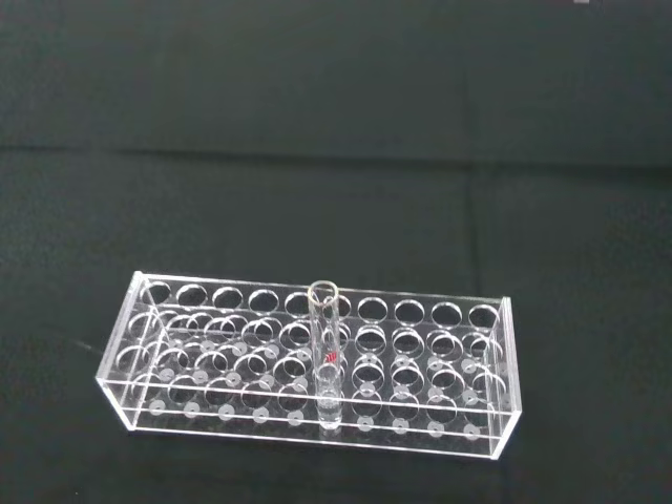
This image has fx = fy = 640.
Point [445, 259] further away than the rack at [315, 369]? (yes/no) yes
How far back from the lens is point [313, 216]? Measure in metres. about 0.564 metres
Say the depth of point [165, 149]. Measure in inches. about 24.3 inches
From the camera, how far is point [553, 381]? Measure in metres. about 0.465 metres
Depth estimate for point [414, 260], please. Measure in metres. about 0.534 metres
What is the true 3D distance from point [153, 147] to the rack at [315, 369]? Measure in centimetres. about 33.9 centimetres
